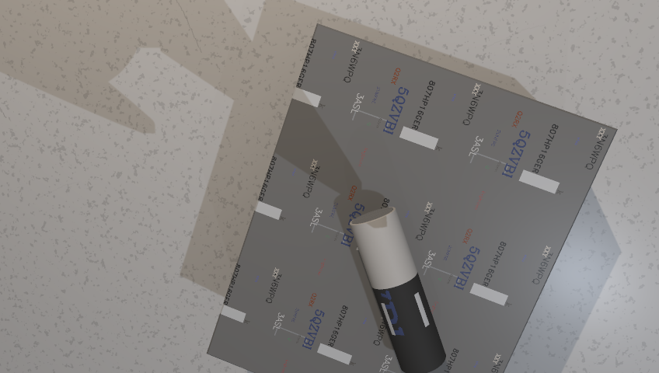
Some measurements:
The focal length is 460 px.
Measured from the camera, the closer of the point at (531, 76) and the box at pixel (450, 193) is the box at pixel (450, 193).
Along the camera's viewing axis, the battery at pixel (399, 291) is 19 cm out.
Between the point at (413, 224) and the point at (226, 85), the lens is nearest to the point at (413, 224).
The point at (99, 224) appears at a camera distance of 29 cm.
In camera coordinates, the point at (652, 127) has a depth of 25 cm.
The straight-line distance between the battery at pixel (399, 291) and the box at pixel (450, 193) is 5 cm.
